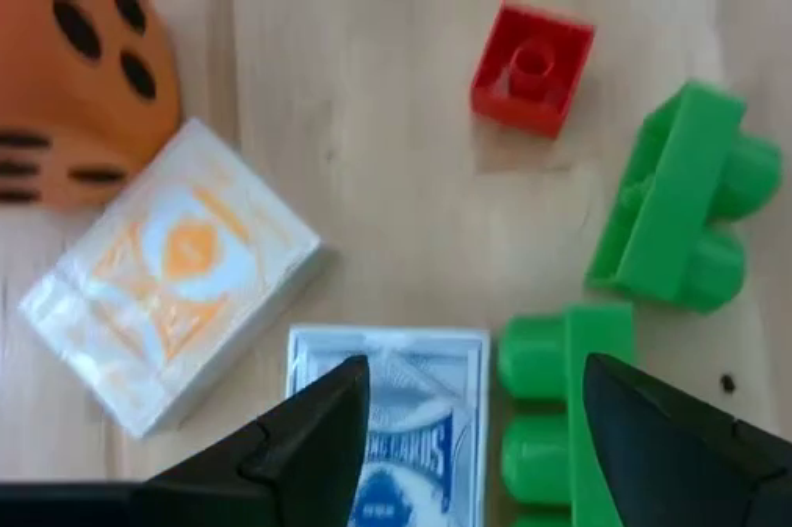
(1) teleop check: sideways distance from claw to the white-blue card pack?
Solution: 0.6 in left
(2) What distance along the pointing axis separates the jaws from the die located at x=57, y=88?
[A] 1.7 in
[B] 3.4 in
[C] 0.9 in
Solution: [A]
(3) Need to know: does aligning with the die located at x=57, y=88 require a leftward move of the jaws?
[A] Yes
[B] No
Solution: [A]
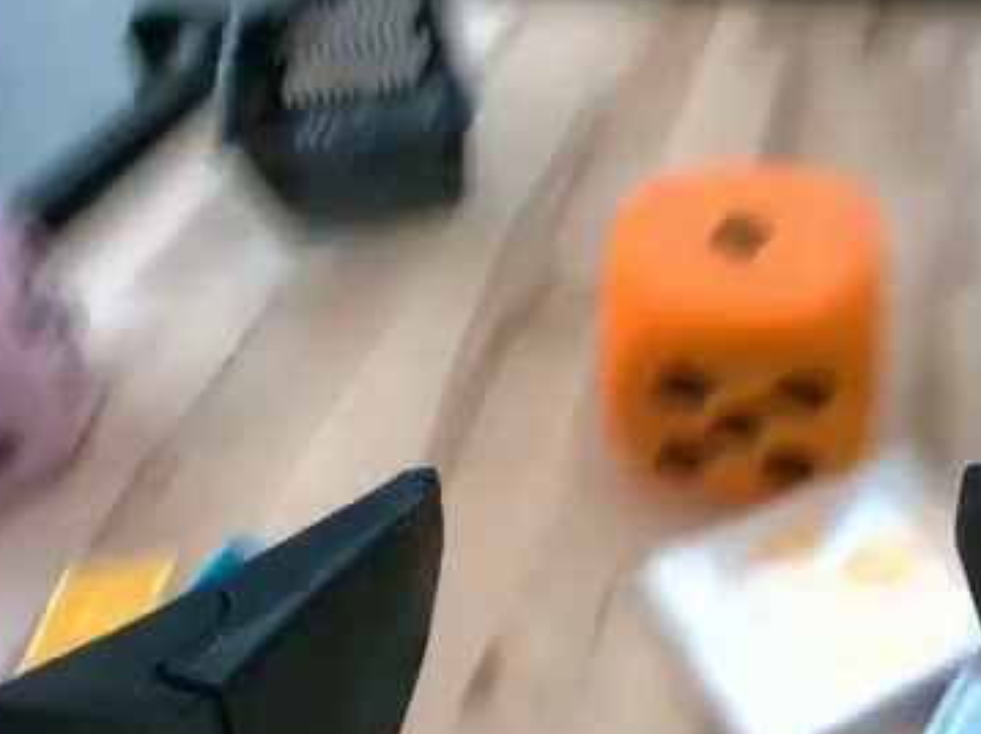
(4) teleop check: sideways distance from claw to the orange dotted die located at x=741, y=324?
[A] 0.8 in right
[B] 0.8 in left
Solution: [A]
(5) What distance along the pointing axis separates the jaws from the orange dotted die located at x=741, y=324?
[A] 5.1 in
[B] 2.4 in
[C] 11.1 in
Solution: [A]
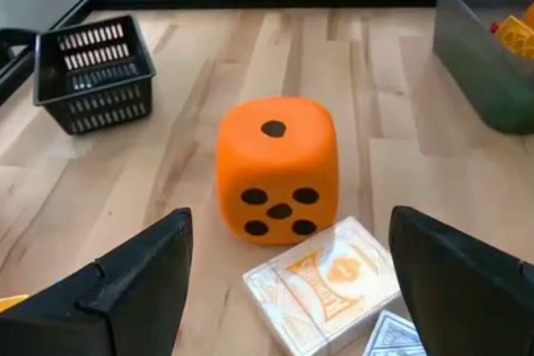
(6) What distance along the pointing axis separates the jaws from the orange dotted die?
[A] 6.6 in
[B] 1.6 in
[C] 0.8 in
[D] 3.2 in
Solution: [A]
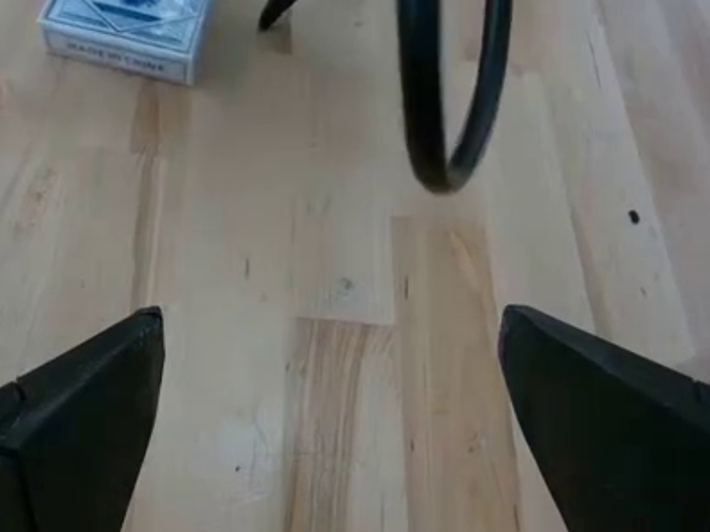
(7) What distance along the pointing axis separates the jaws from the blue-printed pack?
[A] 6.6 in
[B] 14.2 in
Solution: [A]
